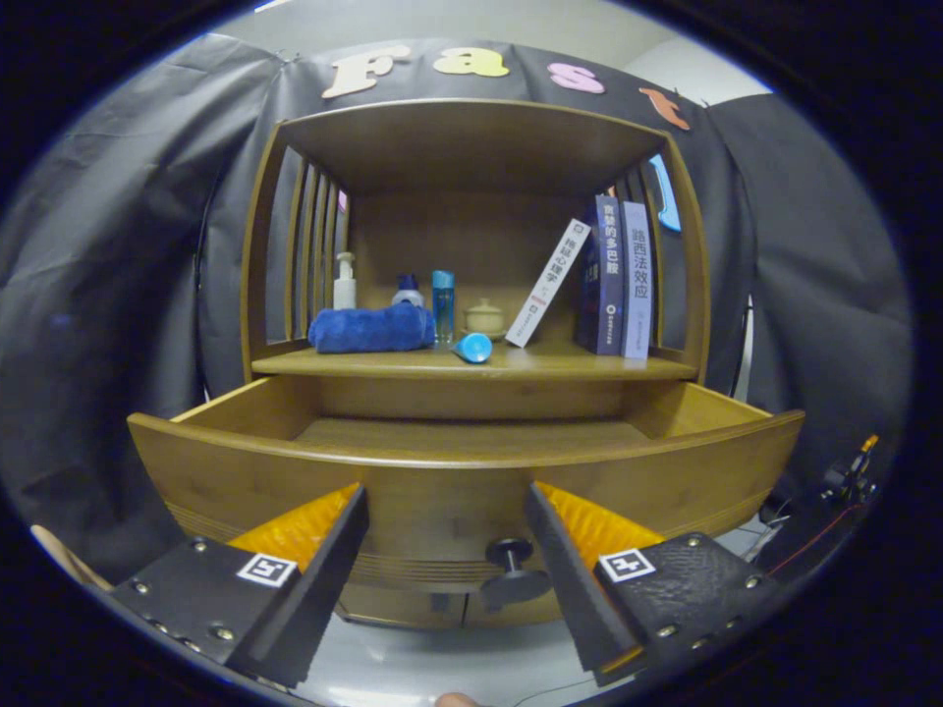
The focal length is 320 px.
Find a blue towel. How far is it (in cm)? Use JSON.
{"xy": [397, 327], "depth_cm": 41.6}
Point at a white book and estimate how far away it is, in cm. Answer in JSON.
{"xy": [545, 288], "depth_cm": 46.0}
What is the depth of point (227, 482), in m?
0.156
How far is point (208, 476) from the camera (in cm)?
15.6
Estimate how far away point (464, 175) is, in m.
0.504
